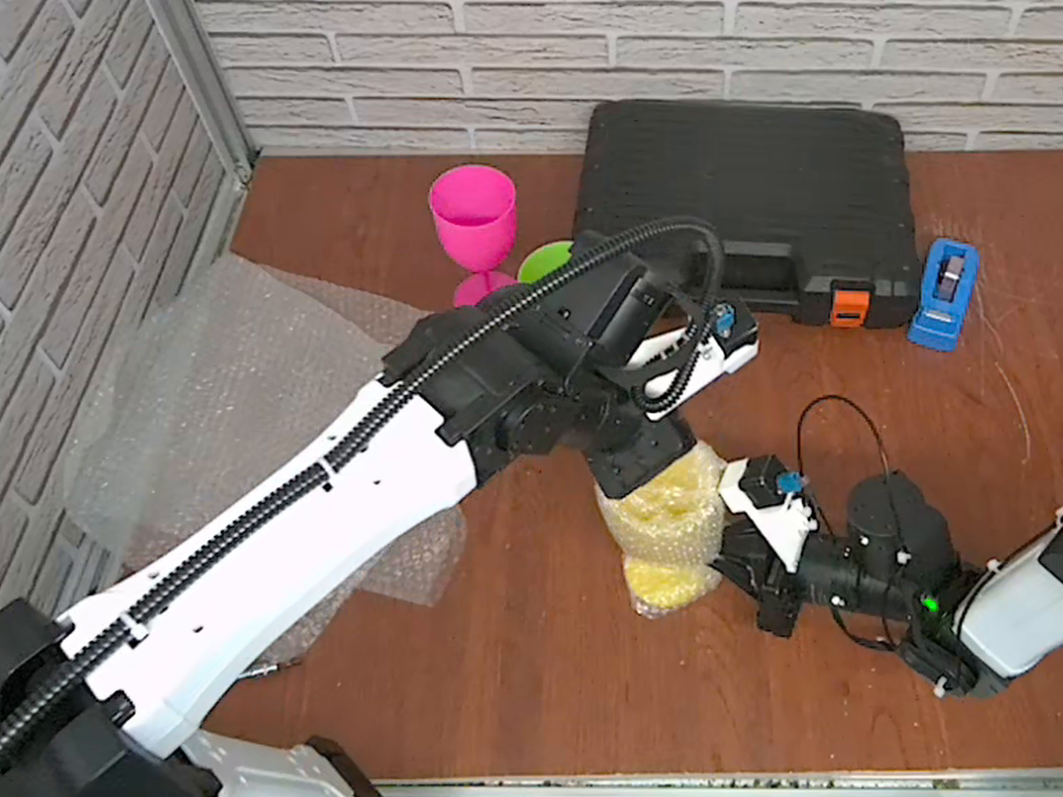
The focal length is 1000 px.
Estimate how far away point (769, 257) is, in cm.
104.0
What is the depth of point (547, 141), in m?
1.247
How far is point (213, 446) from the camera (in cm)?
97.0
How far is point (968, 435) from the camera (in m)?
0.998
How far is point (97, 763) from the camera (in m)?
0.382
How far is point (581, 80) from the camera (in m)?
1.181
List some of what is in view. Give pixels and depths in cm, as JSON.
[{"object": "blue tape dispenser", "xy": [949, 275], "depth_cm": 105.6}]
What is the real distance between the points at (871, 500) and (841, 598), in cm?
9.7
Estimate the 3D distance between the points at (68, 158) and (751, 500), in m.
0.689
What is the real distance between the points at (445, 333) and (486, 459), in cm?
6.8
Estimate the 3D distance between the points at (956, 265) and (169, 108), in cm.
87.9
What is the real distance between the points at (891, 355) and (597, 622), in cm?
40.9
